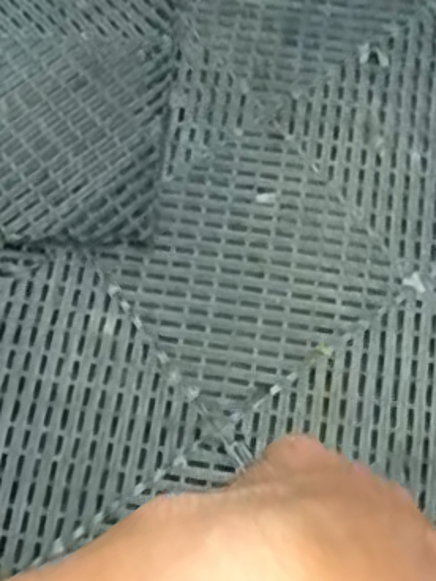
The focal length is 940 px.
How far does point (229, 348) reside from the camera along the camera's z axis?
2.470ft

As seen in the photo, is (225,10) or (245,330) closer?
(245,330)

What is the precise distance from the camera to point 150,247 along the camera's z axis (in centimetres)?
77.4

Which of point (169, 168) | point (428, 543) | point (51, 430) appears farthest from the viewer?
point (169, 168)

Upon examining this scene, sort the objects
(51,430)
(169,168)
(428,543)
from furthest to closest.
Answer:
(169,168) → (51,430) → (428,543)

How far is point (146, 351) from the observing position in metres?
0.75

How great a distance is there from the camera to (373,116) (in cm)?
82.1

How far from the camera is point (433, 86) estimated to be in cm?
82.8

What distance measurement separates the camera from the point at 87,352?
748 millimetres

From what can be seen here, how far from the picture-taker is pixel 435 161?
805 mm

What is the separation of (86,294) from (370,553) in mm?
496

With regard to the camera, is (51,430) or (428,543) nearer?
(428,543)

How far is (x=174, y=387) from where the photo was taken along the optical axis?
743 mm

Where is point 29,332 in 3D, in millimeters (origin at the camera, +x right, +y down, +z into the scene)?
(-152, 34, 754)

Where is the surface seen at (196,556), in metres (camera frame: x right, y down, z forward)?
(-0.006, 0.076, 0.273)

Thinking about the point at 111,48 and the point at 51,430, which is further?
the point at 111,48

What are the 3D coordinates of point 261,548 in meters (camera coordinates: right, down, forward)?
(0.013, 0.076, 0.278)

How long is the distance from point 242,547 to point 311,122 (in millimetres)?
584

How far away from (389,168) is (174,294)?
0.706ft

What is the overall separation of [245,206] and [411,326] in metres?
0.17

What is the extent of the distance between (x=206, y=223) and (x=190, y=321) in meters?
0.09

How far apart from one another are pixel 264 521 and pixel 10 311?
1.666ft

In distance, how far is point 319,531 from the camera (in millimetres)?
291
